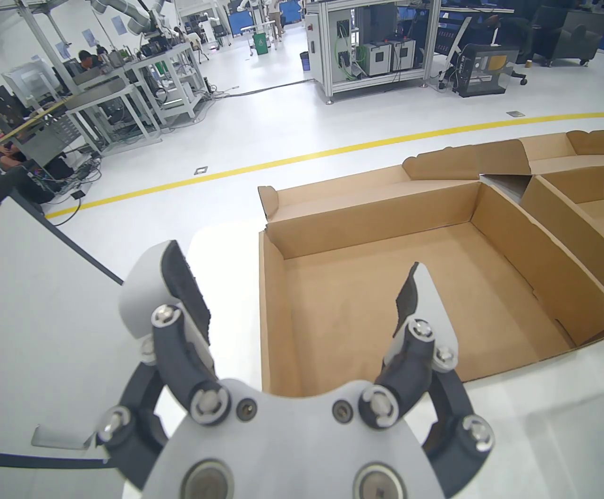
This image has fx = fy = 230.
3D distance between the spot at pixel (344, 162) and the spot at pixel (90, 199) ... 271 centimetres
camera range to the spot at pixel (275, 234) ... 33 centimetres
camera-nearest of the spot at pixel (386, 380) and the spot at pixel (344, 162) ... The spot at pixel (386, 380)
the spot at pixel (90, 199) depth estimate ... 236 centimetres
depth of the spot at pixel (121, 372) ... 49 centimetres
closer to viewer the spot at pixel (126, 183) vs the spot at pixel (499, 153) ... The spot at pixel (499, 153)
